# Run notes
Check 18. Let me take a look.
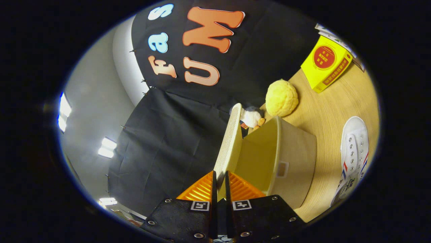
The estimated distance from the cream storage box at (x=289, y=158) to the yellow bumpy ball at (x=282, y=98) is 0.270 metres.
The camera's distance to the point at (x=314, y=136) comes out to 0.225 metres.
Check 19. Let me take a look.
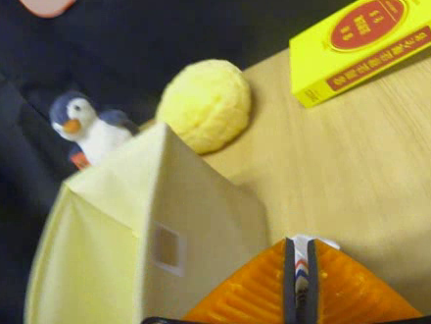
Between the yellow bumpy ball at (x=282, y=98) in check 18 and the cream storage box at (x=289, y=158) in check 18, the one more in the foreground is the cream storage box.
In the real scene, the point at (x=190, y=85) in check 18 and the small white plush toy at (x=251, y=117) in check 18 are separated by 0.648 metres, point to point.
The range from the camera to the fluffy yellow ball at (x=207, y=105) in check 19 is 0.444 metres.
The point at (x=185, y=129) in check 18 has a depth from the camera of 1.022 metres.
